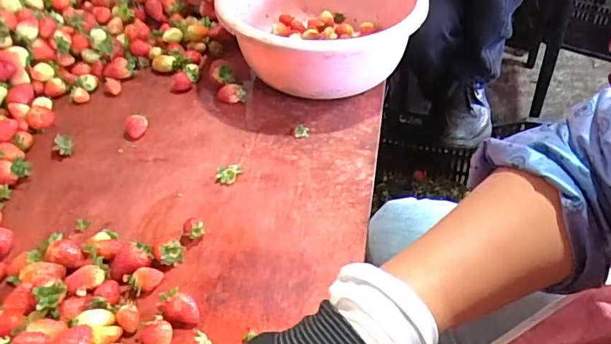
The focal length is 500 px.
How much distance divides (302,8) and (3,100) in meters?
0.410

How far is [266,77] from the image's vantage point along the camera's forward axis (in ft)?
2.081

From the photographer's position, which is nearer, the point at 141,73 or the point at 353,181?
the point at 353,181

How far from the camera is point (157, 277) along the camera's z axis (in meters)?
0.462

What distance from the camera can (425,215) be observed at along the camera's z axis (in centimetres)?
46.2

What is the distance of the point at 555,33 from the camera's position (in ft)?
3.508

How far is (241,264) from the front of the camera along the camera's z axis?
0.476m

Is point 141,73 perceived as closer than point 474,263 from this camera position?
No

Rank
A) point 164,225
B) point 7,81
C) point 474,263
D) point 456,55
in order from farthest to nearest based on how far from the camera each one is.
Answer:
point 456,55, point 7,81, point 164,225, point 474,263

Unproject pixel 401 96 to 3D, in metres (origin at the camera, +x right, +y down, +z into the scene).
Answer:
(0.233, -0.182, 1.195)

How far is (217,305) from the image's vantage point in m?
0.446

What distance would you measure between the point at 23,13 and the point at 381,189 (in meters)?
0.723

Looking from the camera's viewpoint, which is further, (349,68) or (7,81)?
(7,81)

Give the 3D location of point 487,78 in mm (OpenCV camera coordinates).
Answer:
(343, -177, 913)

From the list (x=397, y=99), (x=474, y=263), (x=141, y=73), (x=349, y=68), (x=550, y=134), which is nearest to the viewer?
(x=474, y=263)

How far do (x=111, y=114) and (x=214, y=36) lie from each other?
18.1 cm

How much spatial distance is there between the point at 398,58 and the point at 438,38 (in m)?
0.257

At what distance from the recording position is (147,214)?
0.533m

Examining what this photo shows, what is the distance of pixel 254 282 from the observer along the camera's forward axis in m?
0.461

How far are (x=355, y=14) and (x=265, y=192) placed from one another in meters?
0.361

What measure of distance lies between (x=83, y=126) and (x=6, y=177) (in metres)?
0.114

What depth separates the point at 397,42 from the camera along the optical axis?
59.2cm

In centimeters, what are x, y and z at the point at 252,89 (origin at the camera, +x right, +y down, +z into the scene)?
(-6.8, -10.9, 66.9)
